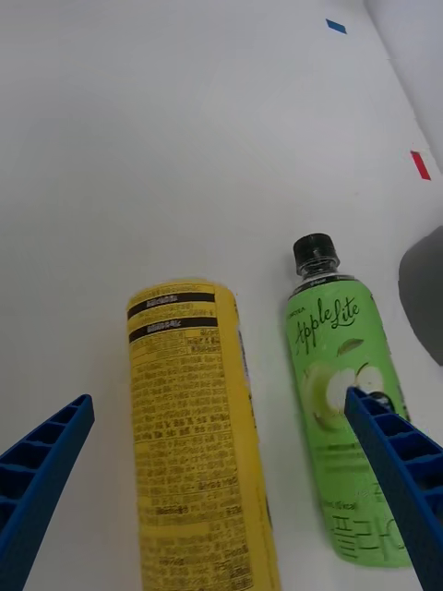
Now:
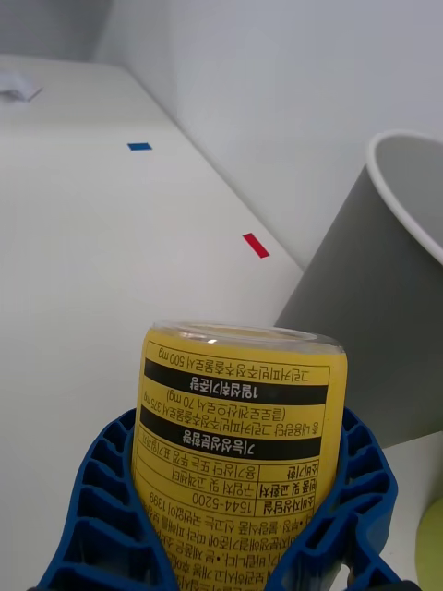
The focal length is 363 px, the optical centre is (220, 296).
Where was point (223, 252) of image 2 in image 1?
[390, 156]
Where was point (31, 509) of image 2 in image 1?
[194, 272]
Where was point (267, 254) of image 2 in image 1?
[428, 177]
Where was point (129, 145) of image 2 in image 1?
[327, 21]
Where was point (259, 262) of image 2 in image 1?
[419, 183]
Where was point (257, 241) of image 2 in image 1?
[422, 162]
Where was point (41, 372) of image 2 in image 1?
[219, 173]
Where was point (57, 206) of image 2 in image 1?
[255, 44]
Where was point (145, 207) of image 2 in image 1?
[330, 83]
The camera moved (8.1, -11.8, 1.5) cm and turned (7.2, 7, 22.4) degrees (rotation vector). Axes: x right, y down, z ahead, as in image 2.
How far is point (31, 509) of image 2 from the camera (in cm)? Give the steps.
Same point in image 1: (194, 272)
Lens distortion: small
Corrected for the turn = (194, 272) rotated by (-7.2, -7, -22.4) degrees = (151, 337)
Disparity in y = 337 - 509 = -172 px
Pixels from centre = 337 - 296 = 41 px
Depth = (focal length * move down - pixels from centre * move ahead) / disparity = (363 * (-11.8) - 41 * 1.5) / (-172) = (-4283.4 - 61.5) / (-172) = -4344.9 / (-172) = 25.3 cm
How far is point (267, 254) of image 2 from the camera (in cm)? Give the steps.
Same point in image 1: (428, 177)
Lens distortion: small
Corrected for the turn = (428, 177) rotated by (-7.2, -7, -22.4) degrees = (321, 174)
Disparity in y = 174 - 254 = -80 px
Pixels from centre = 174 - 296 = -122 px
Depth = (focal length * move down - pixels from centre * move ahead) / disparity = (363 * (-11.8) - (-122) * 1.5) / (-80) = (-4283.4 - (-183)) / (-80) = -4100.4 / (-80) = 51.3 cm
